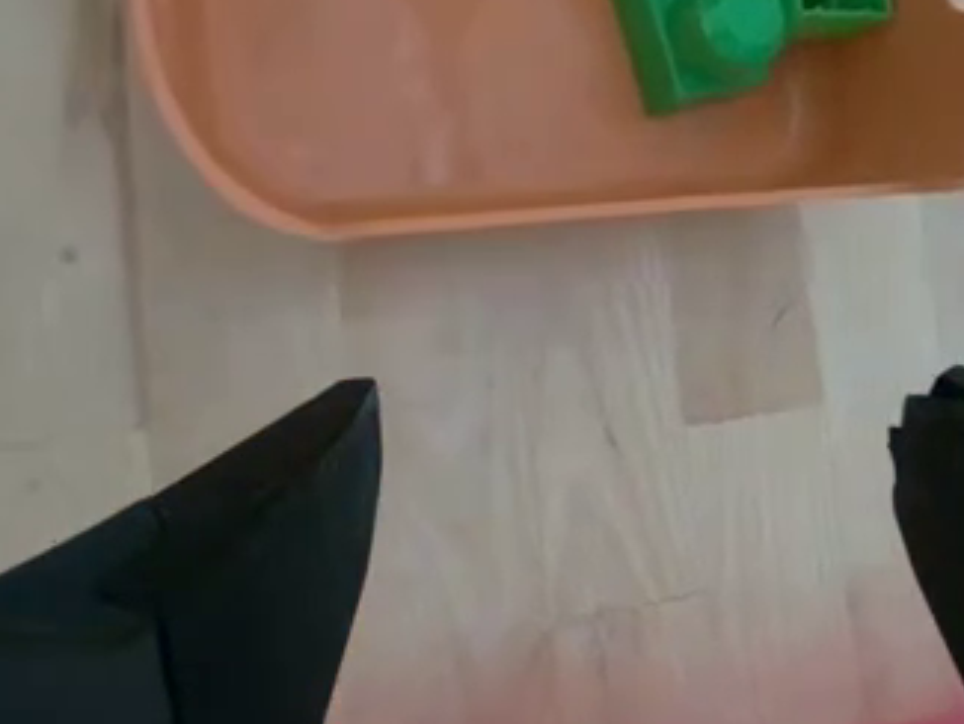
In the end effector's frame, what displacement reaches the small green block seen at [698, 10]? I need it in inches. -> 1.2 inches right, 1.1 inches up, 6.1 inches forward
